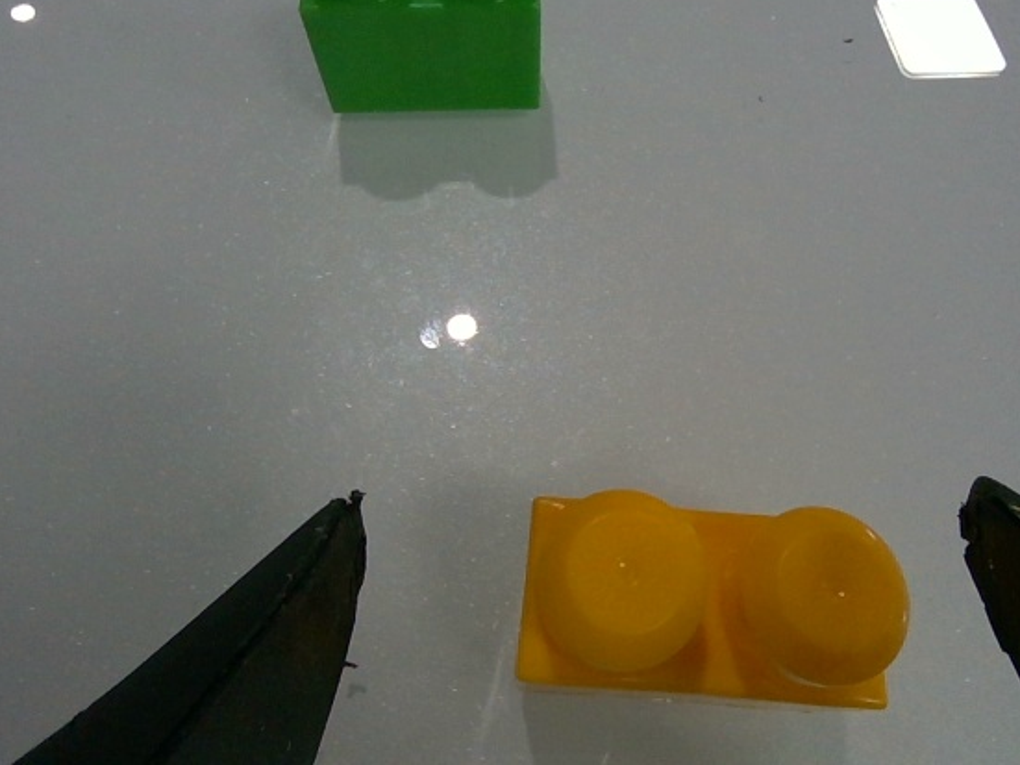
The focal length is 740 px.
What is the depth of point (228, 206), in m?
0.220
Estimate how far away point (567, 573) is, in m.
0.114
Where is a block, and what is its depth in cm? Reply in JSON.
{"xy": [658, 599], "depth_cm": 11.3}
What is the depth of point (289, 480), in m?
0.182
